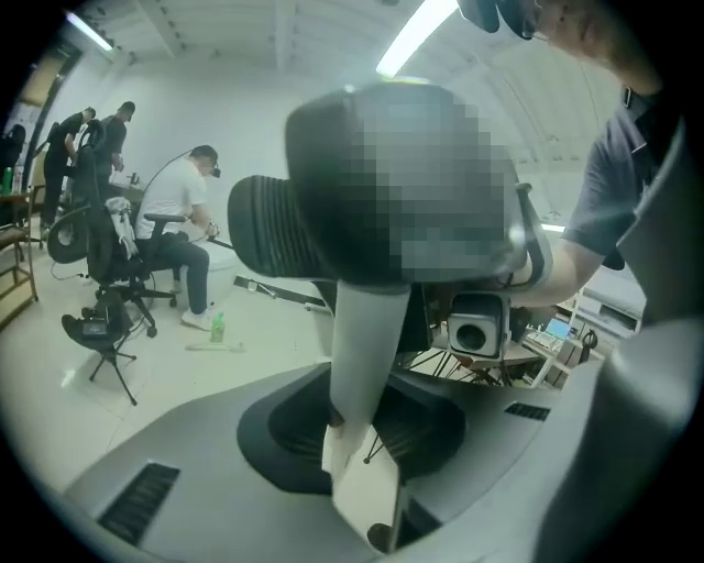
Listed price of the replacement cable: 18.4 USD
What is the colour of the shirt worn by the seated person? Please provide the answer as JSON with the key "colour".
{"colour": "white"}

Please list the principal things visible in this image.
People, office chair, bottle, ceiling lights, robotic equipment

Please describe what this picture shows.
The picture shows a fisheye view of a bright indoor workspace in which grey and black equipment fills the foreground, while several people sit or stand around the room.

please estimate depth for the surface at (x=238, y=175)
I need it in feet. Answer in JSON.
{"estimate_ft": 4.7}

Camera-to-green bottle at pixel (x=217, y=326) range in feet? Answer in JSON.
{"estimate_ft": 2.9}

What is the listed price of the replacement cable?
The listed price of the replacement cable is 18.4 USD.

